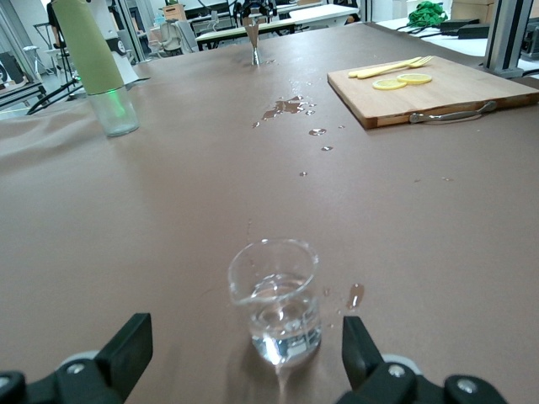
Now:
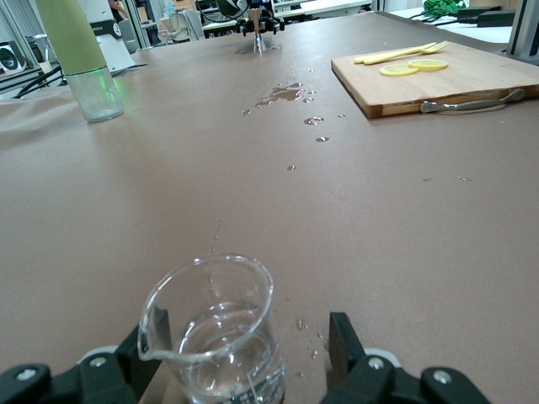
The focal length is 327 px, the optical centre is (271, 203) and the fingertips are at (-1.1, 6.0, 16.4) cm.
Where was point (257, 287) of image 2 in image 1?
[303, 261]
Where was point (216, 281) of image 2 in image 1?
[273, 258]
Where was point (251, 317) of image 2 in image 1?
[298, 283]
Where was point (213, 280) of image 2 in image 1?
[271, 257]
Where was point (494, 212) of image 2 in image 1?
[472, 205]
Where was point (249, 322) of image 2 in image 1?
[298, 285]
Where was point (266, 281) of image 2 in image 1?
[312, 255]
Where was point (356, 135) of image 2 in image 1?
[356, 144]
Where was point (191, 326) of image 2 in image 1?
[256, 289]
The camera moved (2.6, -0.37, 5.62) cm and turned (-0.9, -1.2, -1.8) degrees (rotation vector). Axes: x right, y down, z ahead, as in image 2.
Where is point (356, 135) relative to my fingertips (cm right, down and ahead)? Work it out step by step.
In image 1: (356, 144)
Lens distortion: small, but there's too little parallax to triangulate reliably
Depth by eye ≈ 36.4 cm
Right of the camera = (x − centre x) × depth / focal length = (356 − 271) × 36.4 / 327 = 9.5 cm
Down from the camera = (y − centre y) × depth / focal length = (135 − 203) × 36.4 / 327 = -7.6 cm
From the fingertips = (right, down, depth) − fingertips = (9.5, -7.6, 36.4) − (-1.1, 6.0, 16.4) = (10.6, -13.6, 20.0) cm
Would closing now pinch that exact spot? no
